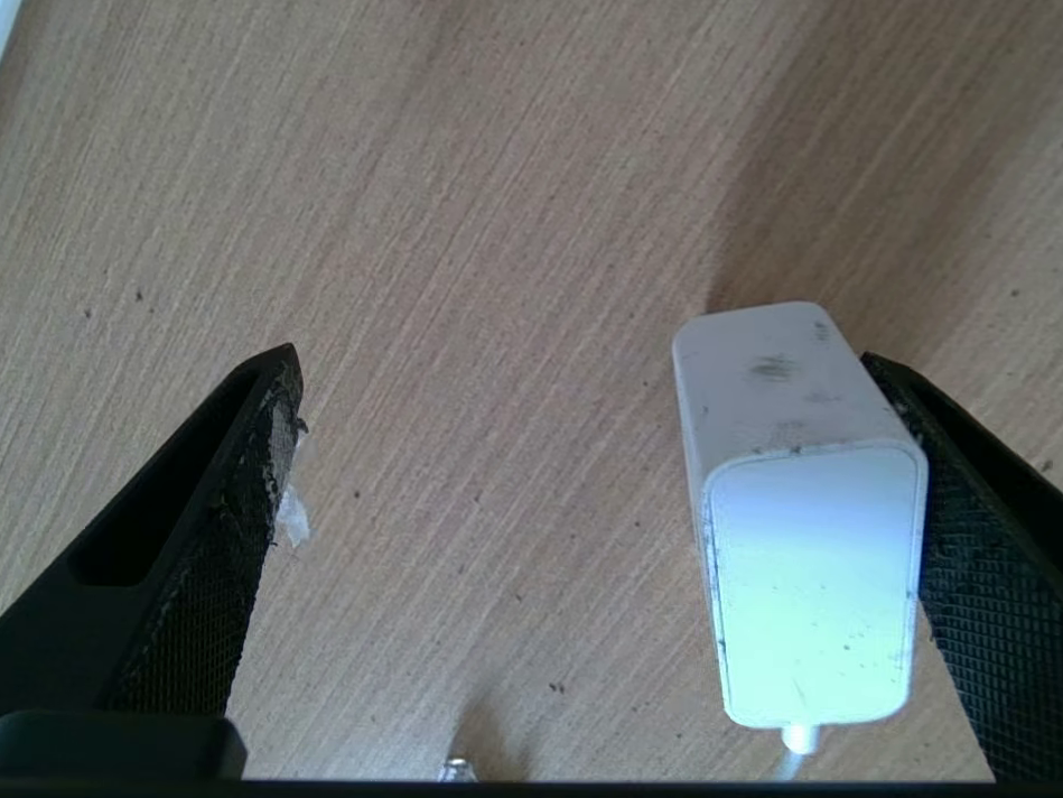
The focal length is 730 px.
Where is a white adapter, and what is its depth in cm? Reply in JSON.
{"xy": [807, 465], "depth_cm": 9.4}
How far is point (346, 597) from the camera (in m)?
0.170
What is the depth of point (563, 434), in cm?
15.7
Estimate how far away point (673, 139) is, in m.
0.140
